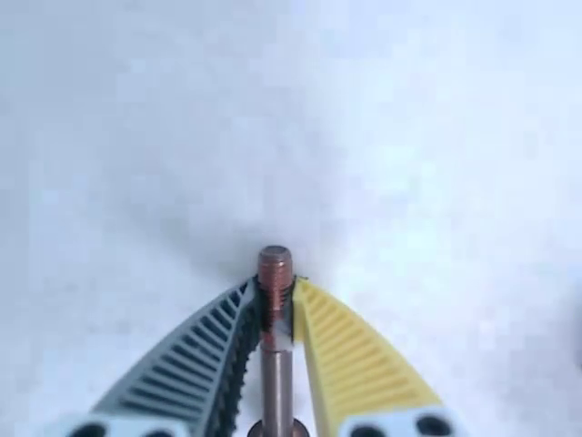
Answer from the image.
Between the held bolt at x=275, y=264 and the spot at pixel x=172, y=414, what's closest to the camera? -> spot at pixel x=172, y=414
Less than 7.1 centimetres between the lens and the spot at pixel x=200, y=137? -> no
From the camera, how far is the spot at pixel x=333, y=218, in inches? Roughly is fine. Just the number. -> 5
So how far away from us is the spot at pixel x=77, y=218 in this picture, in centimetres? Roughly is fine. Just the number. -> 12
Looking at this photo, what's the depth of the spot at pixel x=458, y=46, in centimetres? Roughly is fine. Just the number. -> 11
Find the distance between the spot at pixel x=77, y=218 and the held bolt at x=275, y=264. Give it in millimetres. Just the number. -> 58
